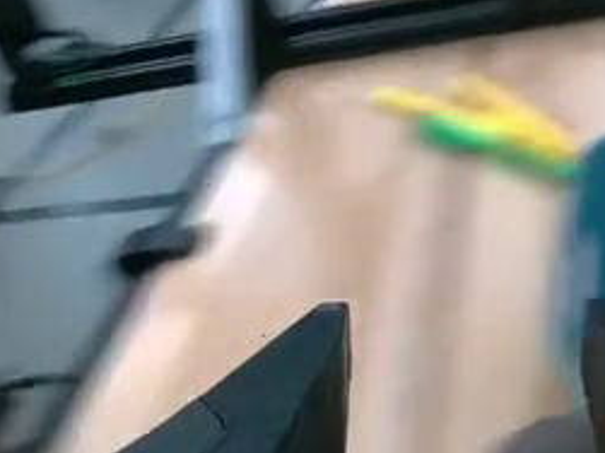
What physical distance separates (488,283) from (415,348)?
51 mm

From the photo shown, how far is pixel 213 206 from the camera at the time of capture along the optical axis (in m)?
0.513

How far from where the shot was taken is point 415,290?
1.270 ft

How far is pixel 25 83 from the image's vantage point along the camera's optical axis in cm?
72.9

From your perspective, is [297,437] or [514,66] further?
[514,66]

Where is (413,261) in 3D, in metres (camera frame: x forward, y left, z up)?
(0.405, -0.059, -0.018)

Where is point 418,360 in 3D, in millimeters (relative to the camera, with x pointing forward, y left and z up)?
(348, -53, -60)

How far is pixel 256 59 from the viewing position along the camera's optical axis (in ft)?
2.101

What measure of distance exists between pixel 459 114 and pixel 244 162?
15.3cm

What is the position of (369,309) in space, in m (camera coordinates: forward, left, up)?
(0.387, -0.034, -0.041)

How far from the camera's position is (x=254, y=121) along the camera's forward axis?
59.2 centimetres

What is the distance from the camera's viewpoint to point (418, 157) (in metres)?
0.482

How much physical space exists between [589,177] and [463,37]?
13.03 inches

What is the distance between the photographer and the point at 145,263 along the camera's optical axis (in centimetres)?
48.1

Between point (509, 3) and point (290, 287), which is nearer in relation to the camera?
point (290, 287)

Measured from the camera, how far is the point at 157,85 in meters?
0.698

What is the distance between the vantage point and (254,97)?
627mm

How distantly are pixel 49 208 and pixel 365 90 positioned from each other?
1903 mm

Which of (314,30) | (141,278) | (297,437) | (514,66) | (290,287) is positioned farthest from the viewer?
(314,30)

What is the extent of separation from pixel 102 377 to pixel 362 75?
0.309 m

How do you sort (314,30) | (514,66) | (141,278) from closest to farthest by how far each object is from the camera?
(141,278) < (514,66) < (314,30)

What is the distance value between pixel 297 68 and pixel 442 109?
0.591 feet

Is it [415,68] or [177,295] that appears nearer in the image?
[177,295]
